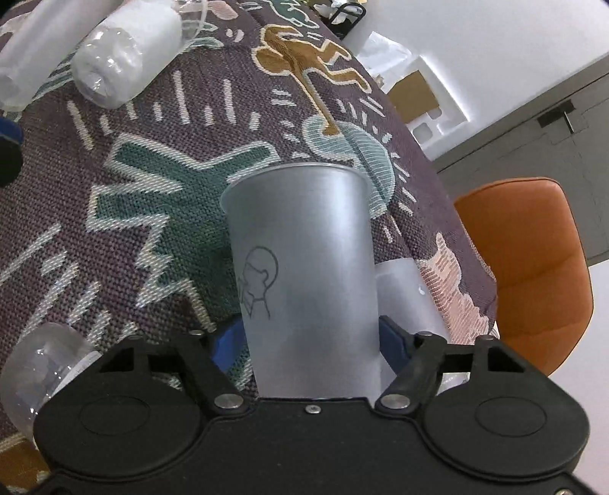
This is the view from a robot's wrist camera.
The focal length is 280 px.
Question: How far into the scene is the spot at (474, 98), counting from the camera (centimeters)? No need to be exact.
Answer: 112

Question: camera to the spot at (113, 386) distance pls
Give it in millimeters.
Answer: 51

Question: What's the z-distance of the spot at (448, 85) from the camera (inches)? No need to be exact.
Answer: 47

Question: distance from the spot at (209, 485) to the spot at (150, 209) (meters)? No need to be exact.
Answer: 0.16

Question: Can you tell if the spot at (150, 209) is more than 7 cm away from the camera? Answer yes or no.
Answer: yes

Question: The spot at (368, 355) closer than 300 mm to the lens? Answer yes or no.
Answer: yes

